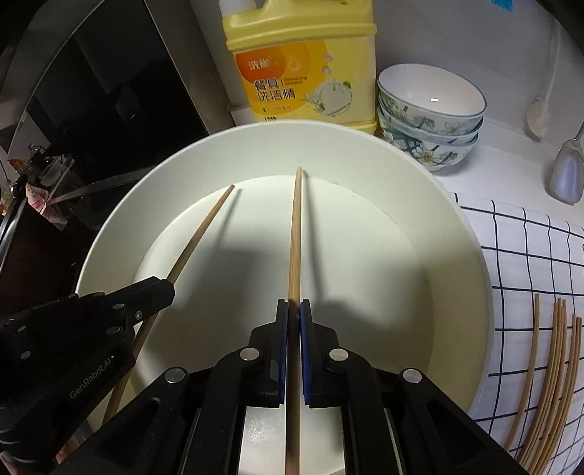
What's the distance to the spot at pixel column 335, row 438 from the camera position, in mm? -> 105
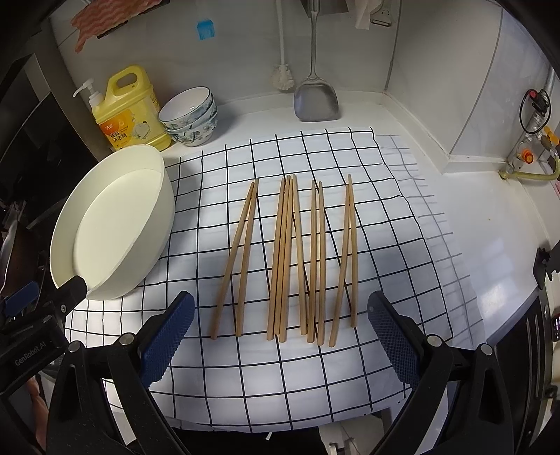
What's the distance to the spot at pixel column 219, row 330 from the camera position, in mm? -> 238
